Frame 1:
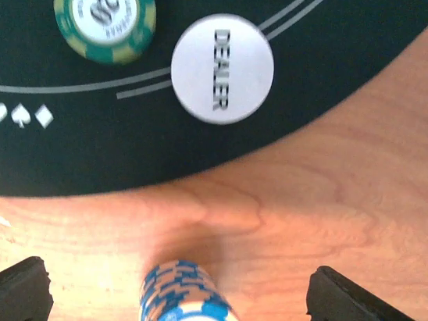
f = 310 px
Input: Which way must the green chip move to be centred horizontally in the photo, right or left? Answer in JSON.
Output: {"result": "right"}
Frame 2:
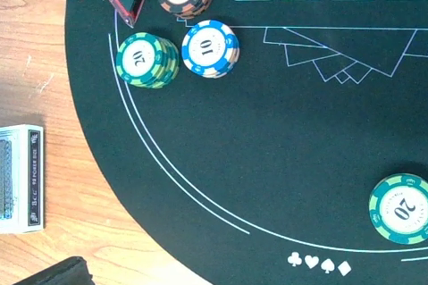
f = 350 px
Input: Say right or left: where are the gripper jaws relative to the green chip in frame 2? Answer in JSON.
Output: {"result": "left"}
